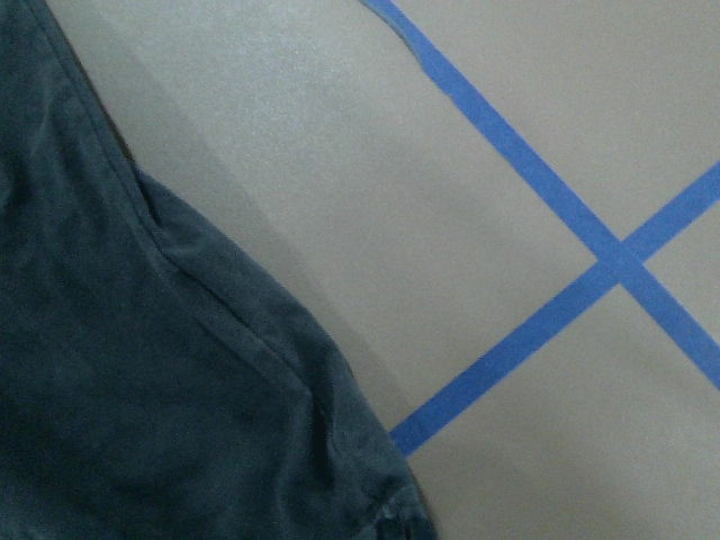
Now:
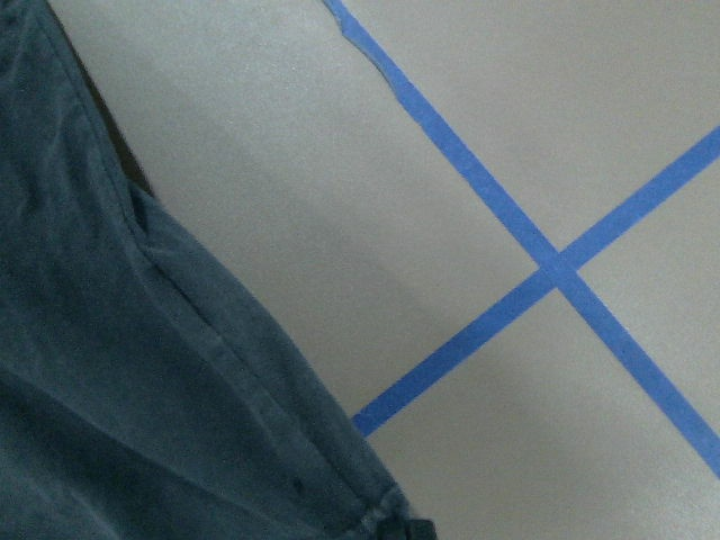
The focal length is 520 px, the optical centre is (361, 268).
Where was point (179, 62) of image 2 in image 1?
[171, 33]
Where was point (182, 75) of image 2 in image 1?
[174, 48]
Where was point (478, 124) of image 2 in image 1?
[518, 95]
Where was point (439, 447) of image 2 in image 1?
[484, 479]
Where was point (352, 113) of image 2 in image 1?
[371, 85]
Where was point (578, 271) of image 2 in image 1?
[645, 263]
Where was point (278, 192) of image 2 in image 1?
[285, 177]
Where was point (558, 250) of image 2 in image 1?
[620, 238]
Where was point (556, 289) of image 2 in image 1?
[619, 286]
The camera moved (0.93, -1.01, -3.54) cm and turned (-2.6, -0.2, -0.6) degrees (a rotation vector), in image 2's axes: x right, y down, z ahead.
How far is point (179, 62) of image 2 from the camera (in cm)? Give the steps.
In image 1: (171, 33)
Lens distortion: small
Without the rotation = (171, 33) rotated by (2.6, 0.2, 0.6) degrees = (172, 2)
Parallax in y = 2 - 62 = -60 px
Pixels from centre = 2 - 268 = -266 px
Depth = (focal length * move down - pixels from centre * move ahead) / parallax = (520 * (-1.01) - (-266) * (-3.54)) / (-60) = (-525.2 - 941.64) / (-60) = -1466.84 / (-60) = 24.4 cm
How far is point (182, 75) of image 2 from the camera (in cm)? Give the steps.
In image 1: (174, 48)
Lens distortion: small
Without the rotation = (174, 48) rotated by (2.6, 0.2, 0.6) degrees = (175, 18)
Parallax in y = 18 - 75 = -57 px
Pixels from centre = 18 - 268 = -250 px
Depth = (focal length * move down - pixels from centre * move ahead) / parallax = (520 * (-1.01) - (-250) * (-3.54)) / (-57) = (-525.2 - 885) / (-57) = -1410.2 / (-57) = 24.7 cm
